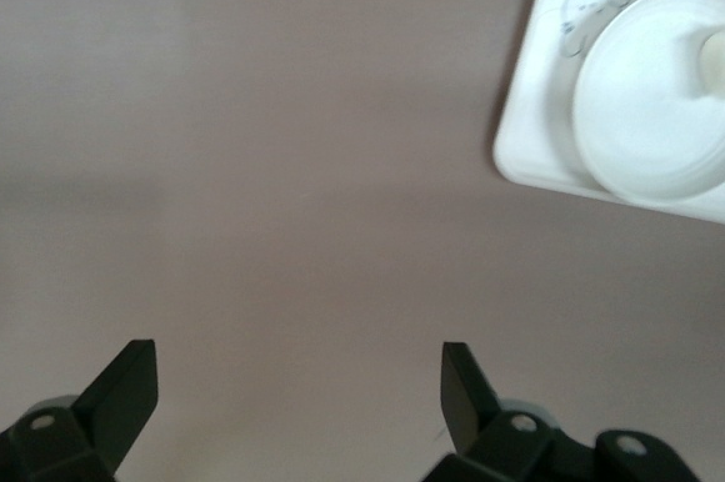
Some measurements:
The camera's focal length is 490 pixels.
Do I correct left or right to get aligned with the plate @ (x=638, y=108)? right
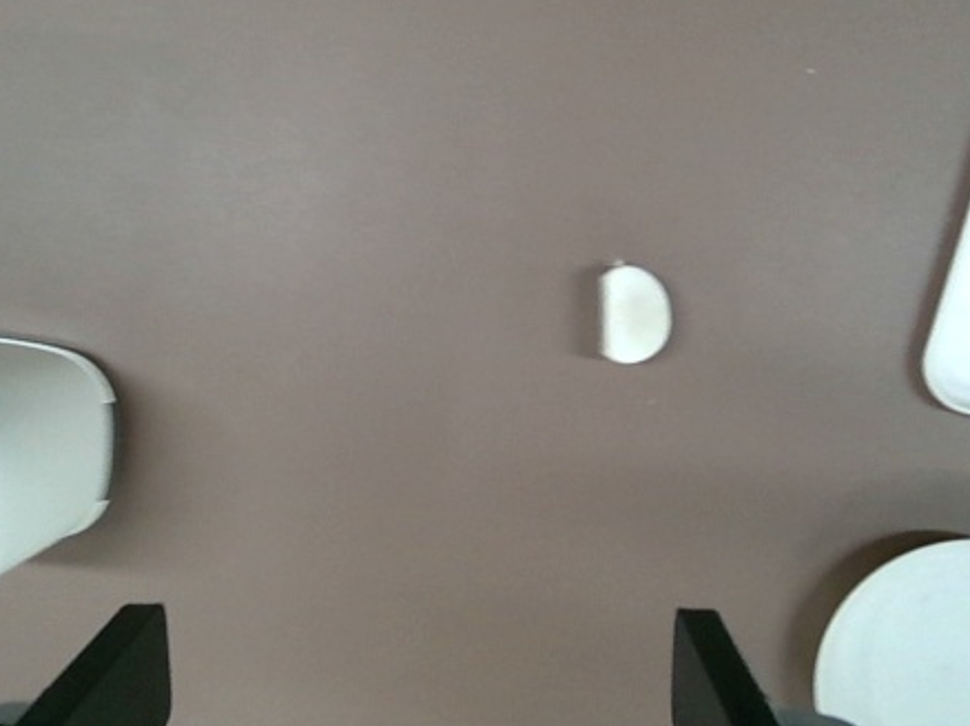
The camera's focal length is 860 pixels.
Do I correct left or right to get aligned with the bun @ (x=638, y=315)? right
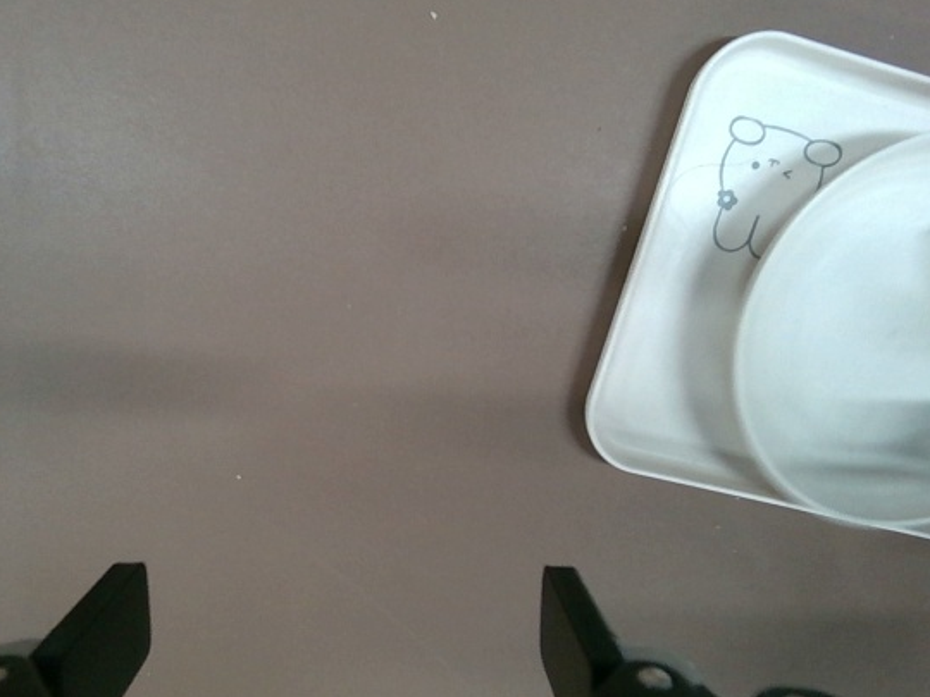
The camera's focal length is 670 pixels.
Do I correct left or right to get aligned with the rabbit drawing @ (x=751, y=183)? right
